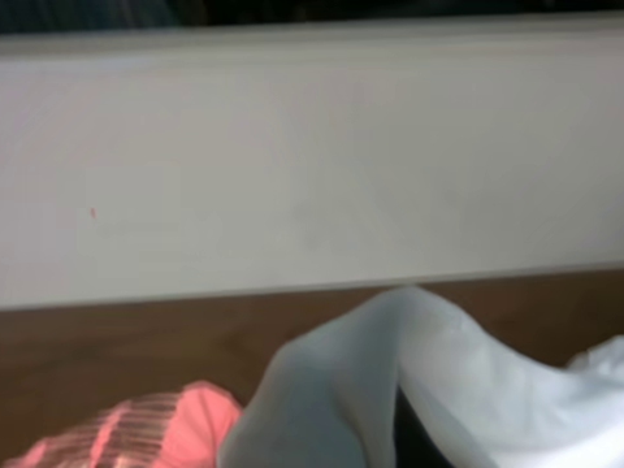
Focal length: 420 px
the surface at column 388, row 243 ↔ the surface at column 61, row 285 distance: 50 centimeters
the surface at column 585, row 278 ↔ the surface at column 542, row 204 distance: 17 centimeters
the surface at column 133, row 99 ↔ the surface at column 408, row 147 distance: 34 centimeters
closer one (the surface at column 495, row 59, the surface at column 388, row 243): The surface at column 495, row 59
